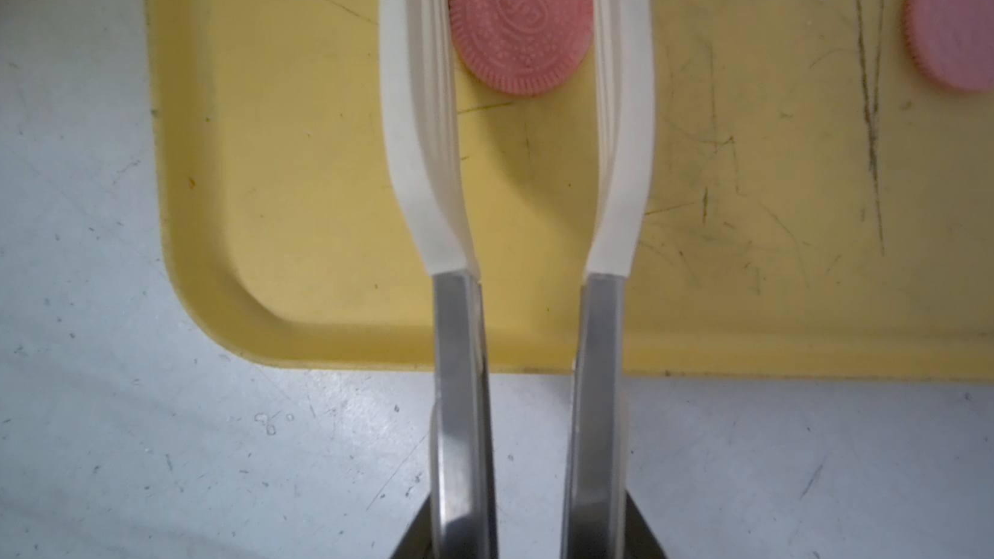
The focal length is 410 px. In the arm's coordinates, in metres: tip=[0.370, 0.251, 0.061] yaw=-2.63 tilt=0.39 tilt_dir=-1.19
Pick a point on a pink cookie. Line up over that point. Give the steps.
Pink cookie: pixel (984, 1)
Spot straight below the gripper: (524, 422)
Offset right in the picture ≈ 0.135 m
Offset up in the picture ≈ 0.125 m
Picture right, in the arm's axes = (cos(yaw), sin(yaw)) = (cos(-2.63), sin(-2.63)) = (-0.872, -0.490)
Picture up, in the arm's axes = (-sin(yaw), cos(yaw)) = (0.490, -0.872)
Move = offset right × picture right + offset up × picture up = 0.135 × (-0.872, -0.490) + 0.125 × (0.490, -0.872) = (-0.056, -0.175) m
Target = tip + move = (0.370, 0.251) + (-0.056, -0.175) = (0.314, 0.076) m
Distance to move = √((-0.056)² + (-0.175)²) = 0.184 m
Already lined up (within 0.02 m)? 0.184 ≥ 0.02, so no
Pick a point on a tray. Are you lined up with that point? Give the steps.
Tray: pixel (883, 224)
Spot straight below the gripper: (524, 422)
Offset right in the picture ≈ 0.116 m
Offset up in the picture ≈ 0.063 m
Picture right, in the arm's axes = (cos(yaw), sin(yaw)) = (cos(-2.63), sin(-2.63)) = (-0.872, -0.490)
Picture up, in the arm's axes = (-sin(yaw), cos(yaw)) = (0.490, -0.872)
Move = offset right × picture right + offset up × picture up = 0.116 × (-0.872, -0.490) + 0.063 × (0.490, -0.872) = (-0.070, -0.112) m
Target = tip + move = (0.370, 0.251) + (-0.070, -0.112) = (0.300, 0.139) m
Distance to move = √((-0.070)² + (-0.112)²) = 0.132 m
Lined up (within 0.02 m)? 0.132 ≥ 0.02, so no
